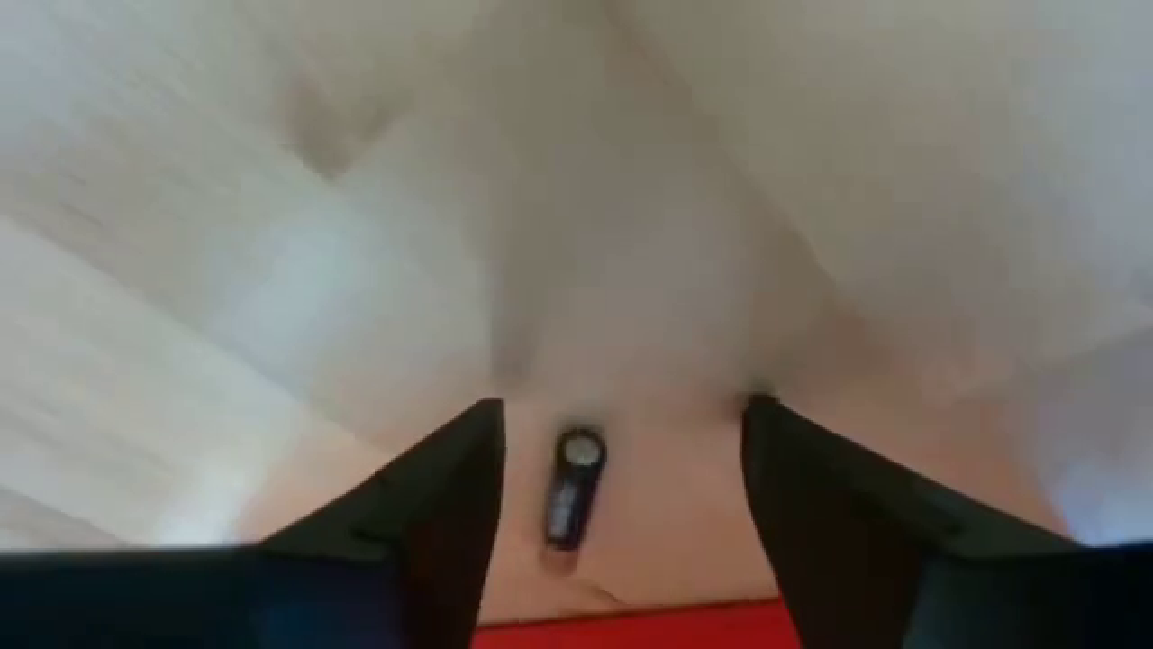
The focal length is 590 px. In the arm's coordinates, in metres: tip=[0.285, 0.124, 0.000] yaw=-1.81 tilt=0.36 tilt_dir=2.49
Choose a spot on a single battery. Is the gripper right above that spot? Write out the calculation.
Single battery: at (575, 485)
Spot straight below the gripper: (633, 418)
Gap right in the picture ≈ -0.010 m
Gap up in the picture ≈ -0.017 m
Picture right, in the arm's axes = (cos(yaw), sin(yaw)) = (cos(-1.81), sin(-1.81)) = (-0.237, -0.972)
Picture up, in the arm's axes = (-sin(yaw), cos(yaw)) = (0.972, -0.237)
Move = gap right · picture right + gap up · picture up = -0.010 · (-0.237, -0.972) + (-0.017) · (0.972, -0.237) = (-0.014, 0.014) m
Target = tip + move = (0.285, 0.124) + (-0.014, 0.014) = (0.271, 0.138) m
Distance to move = √((-0.014)² + 0.014²) = 0.01980 m
Lined up (within 0.02 m)? 0.01980 < 0.02, so yes
